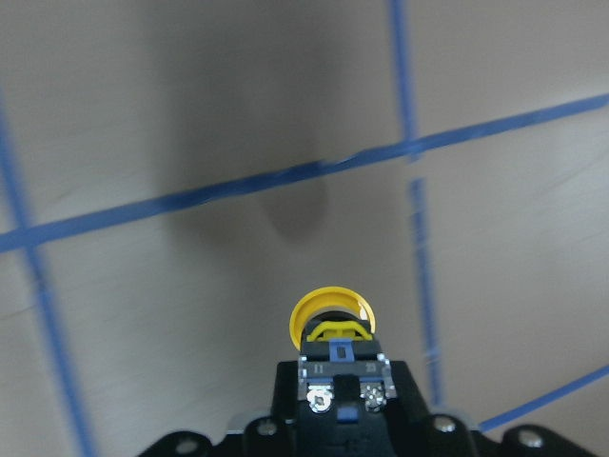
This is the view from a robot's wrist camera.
Seen from the camera, point (465, 290) lies at a depth of 34 cm.
The picture puts point (265, 71) at a depth of 27 cm.
Weighing point (413, 221) against point (142, 68) for camera distance, the nearer is point (142, 68).
Point (290, 52) has a depth from the camera of 27 cm.
In camera coordinates, point (273, 83) has a depth of 27 cm.
Straight-line distance, point (290, 52) to point (142, 68): 9 cm.
The distance from the camera to point (389, 203) is 31 cm.
